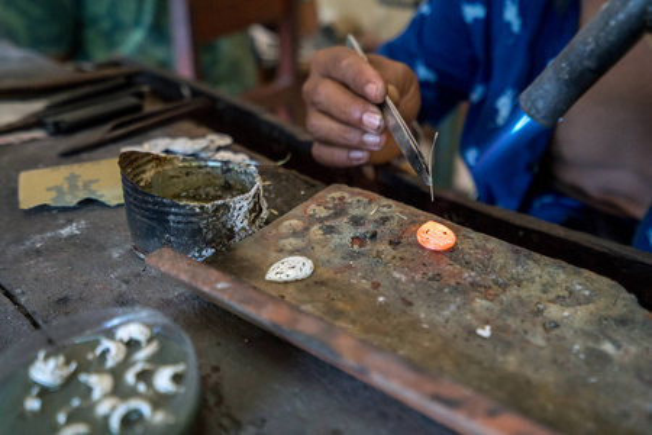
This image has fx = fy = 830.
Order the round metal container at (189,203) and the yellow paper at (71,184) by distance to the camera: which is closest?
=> round metal container
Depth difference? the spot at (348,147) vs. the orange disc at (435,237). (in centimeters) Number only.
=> 13.9
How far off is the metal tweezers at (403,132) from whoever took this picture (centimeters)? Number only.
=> 54.4
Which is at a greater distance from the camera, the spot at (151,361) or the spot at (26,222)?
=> spot at (26,222)
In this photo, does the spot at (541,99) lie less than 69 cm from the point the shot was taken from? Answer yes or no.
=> yes
